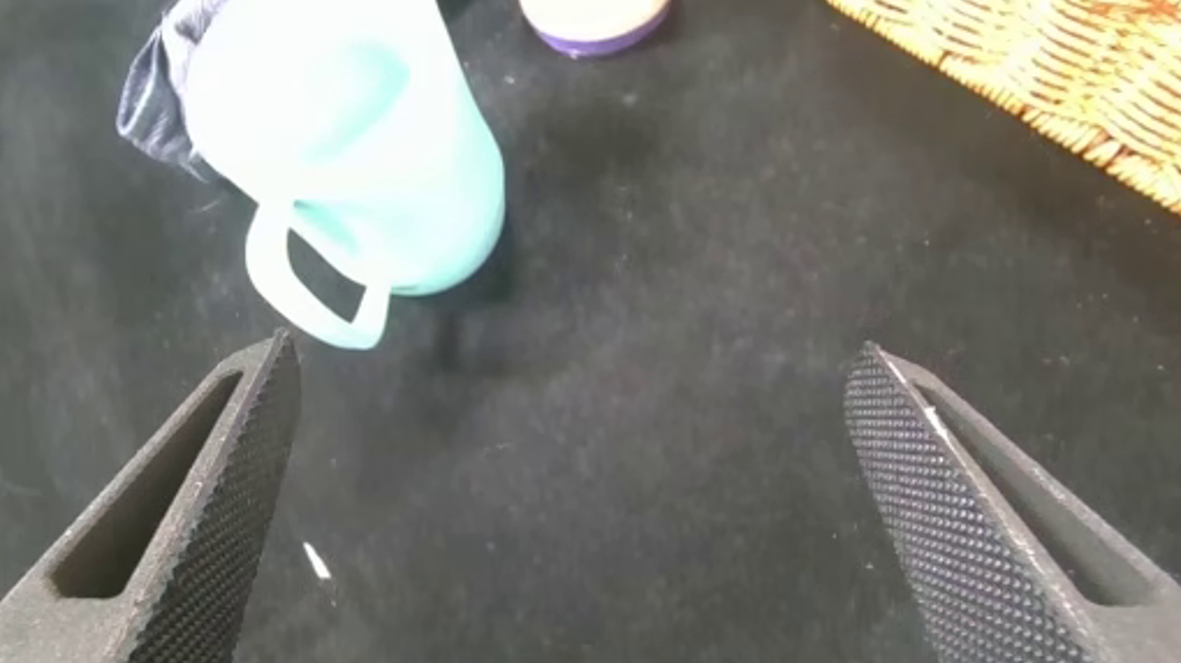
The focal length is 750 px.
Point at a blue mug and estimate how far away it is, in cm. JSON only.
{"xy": [339, 126], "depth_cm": 21.3}
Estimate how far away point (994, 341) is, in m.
0.223
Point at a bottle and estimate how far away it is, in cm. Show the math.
Position in the image: (591, 12)
Edges: (526, 17), (663, 17)
Size in the image = 663 - 526 = 137 px
Physical size ≈ 5.3 cm
Depth = focal length × physical size / size in the image = 750 × 5.3 / 137 = 29.0 cm
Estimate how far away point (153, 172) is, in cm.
34.3
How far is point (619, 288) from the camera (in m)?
0.264
